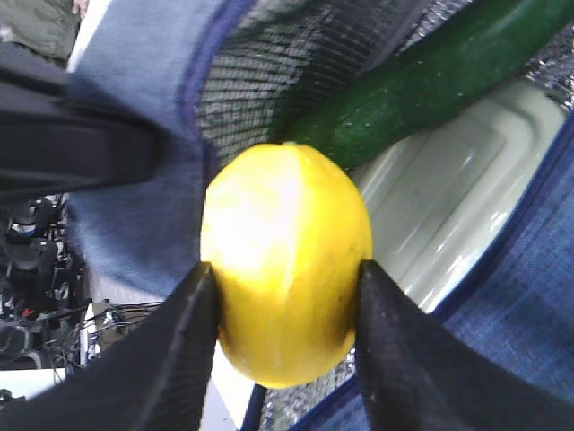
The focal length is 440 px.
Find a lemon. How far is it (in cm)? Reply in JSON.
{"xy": [288, 237], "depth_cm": 10.0}
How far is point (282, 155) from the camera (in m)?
0.11
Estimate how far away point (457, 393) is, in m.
0.06
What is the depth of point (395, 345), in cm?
8.0
